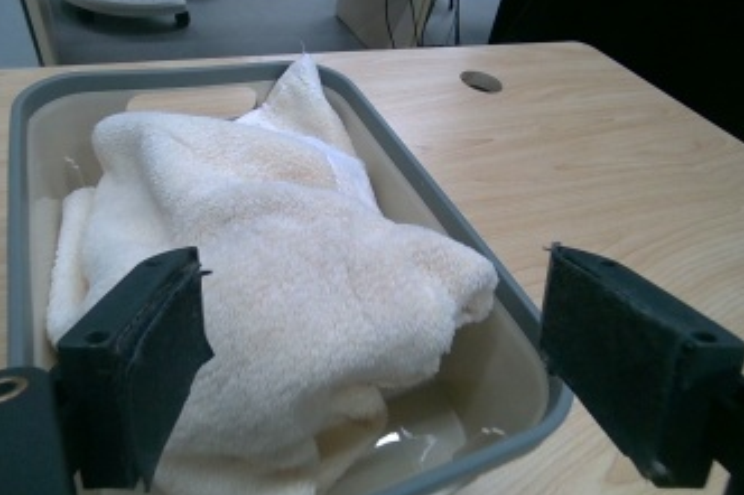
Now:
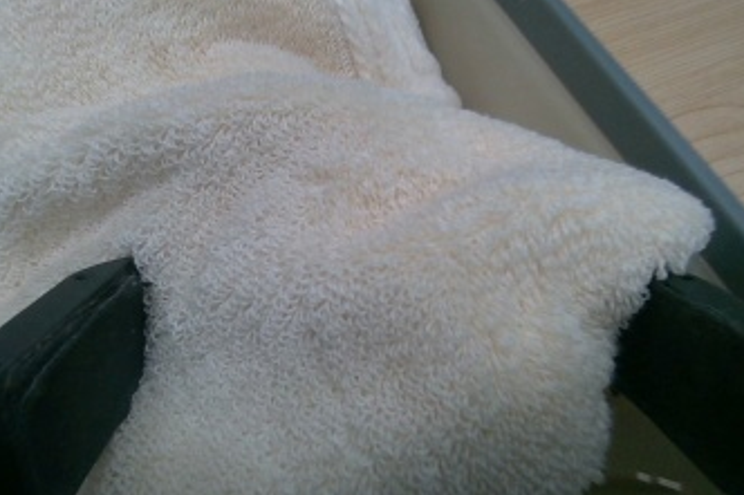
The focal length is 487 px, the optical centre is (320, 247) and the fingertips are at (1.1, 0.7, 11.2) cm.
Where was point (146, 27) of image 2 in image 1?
[246, 167]
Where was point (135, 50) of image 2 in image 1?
[240, 175]
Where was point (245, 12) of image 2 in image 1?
[291, 168]
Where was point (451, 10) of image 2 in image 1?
[388, 187]
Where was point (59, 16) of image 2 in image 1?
[209, 157]
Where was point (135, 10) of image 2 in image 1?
[242, 159]
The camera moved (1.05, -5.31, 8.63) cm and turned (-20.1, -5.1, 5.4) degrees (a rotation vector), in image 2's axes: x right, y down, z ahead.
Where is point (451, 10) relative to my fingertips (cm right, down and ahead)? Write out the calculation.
Match in image 1: (388, 187)
Lens distortion: small
Without the rotation = (388, 187) rotated by (20.1, 5.1, -5.4) degrees = (428, -15)
Shift in y = -15 - 10 = -25 px
Pixels from centre = -15 - 247 = -262 px
Depth = (focal length · move down - pixels from centre · move ahead) / shift = (487 · (-5.31) - (-262) · 8.63) / (-25) = (-2585.97 - (-2261.06)) / (-25) = -324.91 / (-25) = 13.0 cm
Right of the camera = (x - centre x) · depth / focal length = (451 - 320) · 13.0 / 487 = 3.5 cm
Down from the camera = (y - centre y) · depth / focal length = (10 - 247) · 13.0 / 487 = -6.3 cm
Offset = (right, down, depth) - fingertips = (3.5, -6.3, 13.0) - (1.1, 0.7, 11.2) = (2.4, -7.0, 1.8) cm
Between the fingers? no
